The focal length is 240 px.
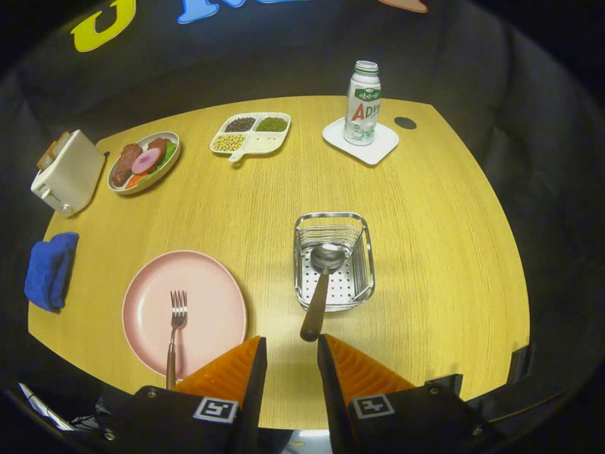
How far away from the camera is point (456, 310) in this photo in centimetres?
25.2

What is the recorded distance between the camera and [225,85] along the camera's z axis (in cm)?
50.3

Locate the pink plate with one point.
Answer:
(184, 312)

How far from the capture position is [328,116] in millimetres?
500

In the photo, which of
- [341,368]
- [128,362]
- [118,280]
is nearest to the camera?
[341,368]

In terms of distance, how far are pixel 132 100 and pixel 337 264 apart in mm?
777

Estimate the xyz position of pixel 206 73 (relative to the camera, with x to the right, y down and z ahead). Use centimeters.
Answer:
(-24.7, -47.6, 45.3)

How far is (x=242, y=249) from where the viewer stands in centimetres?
32.7

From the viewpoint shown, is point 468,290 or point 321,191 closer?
point 468,290

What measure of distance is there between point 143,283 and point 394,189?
438 mm

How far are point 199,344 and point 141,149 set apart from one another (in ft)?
1.716

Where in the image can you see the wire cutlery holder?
(344, 287)

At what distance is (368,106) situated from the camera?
342mm

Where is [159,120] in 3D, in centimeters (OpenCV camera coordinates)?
(-44.5, -39.9, 56.9)

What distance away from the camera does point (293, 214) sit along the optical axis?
0.356 metres

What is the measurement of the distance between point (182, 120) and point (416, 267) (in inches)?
27.79

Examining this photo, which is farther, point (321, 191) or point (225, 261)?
point (321, 191)

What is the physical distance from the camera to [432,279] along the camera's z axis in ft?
0.931

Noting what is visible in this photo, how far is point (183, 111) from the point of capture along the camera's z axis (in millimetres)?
564
